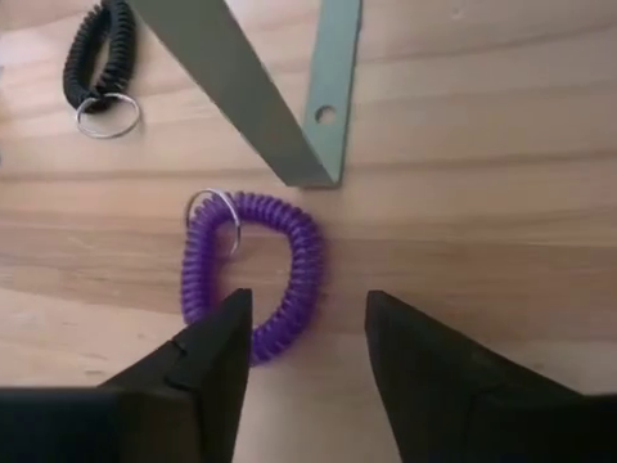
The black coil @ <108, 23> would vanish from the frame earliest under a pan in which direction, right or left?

right

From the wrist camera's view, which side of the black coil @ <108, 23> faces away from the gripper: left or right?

left

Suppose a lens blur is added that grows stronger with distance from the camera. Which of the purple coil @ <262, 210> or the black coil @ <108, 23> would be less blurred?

the purple coil

